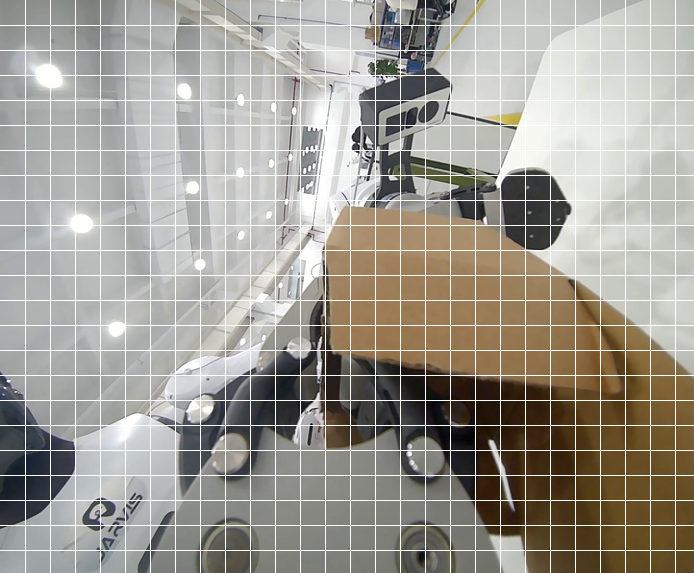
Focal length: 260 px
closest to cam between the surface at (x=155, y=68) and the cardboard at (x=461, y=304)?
cardboard at (x=461, y=304)
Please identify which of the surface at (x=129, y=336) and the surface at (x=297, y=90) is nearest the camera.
surface at (x=129, y=336)
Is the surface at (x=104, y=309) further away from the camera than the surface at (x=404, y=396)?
yes
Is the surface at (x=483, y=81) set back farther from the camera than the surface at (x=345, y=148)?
no
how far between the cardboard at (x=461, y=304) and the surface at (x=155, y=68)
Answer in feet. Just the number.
16.7
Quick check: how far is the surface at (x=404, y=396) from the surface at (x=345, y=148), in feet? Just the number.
21.2
